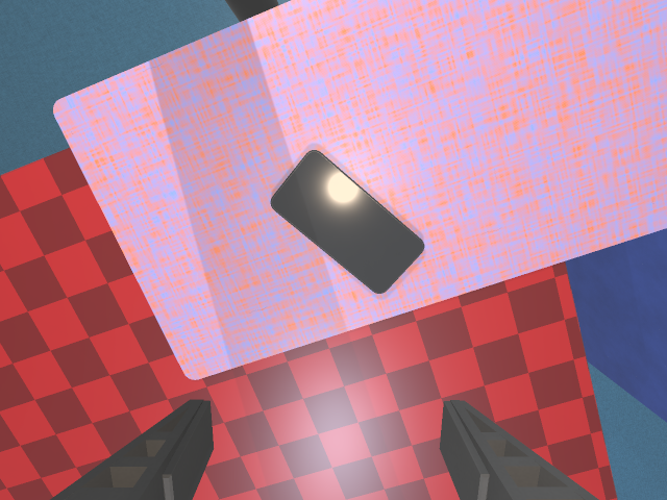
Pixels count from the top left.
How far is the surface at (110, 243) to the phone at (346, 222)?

approximately 0.254 meters

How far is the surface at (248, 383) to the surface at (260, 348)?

approximately 0.050 meters

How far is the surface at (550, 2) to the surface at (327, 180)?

approximately 0.255 meters

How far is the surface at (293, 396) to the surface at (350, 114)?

approximately 0.319 meters

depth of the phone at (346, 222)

approximately 0.350 meters

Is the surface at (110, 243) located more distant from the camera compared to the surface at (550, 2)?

yes

